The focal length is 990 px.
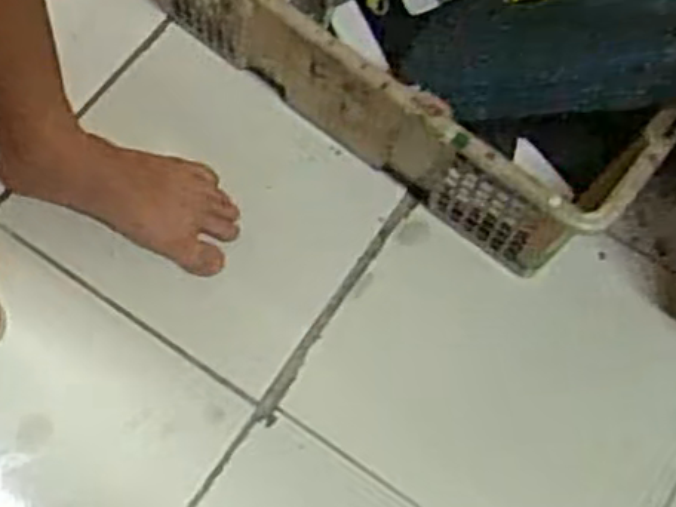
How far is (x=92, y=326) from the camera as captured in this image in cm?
83.1

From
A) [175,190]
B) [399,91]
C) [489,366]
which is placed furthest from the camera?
[489,366]

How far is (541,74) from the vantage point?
2.956 ft

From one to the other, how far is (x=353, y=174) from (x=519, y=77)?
17.6 cm

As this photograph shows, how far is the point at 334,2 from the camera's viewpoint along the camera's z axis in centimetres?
87.9

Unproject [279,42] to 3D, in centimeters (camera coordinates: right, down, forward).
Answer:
(-5.0, -18.2, 84.2)

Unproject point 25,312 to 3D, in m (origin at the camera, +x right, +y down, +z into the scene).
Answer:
(-0.267, 0.050, 0.831)

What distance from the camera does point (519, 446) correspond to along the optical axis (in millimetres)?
1033

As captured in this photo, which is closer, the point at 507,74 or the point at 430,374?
the point at 507,74

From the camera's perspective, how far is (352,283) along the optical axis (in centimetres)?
90.1

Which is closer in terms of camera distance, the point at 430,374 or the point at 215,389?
the point at 215,389

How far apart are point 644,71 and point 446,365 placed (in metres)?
0.46

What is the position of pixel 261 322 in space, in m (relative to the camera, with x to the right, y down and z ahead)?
(-0.067, 0.060, 0.865)

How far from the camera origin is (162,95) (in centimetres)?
96.0

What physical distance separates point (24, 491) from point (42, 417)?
5.9 centimetres

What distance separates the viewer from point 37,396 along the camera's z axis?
2.652 feet

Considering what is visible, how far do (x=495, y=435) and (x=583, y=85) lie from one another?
0.39 meters

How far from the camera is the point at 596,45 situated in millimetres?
877

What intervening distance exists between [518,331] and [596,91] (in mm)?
376

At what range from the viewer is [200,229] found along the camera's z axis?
2.875ft

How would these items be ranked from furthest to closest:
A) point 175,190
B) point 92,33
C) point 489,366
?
point 489,366
point 92,33
point 175,190

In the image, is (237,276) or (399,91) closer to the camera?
(399,91)

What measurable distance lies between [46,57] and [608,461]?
615 mm
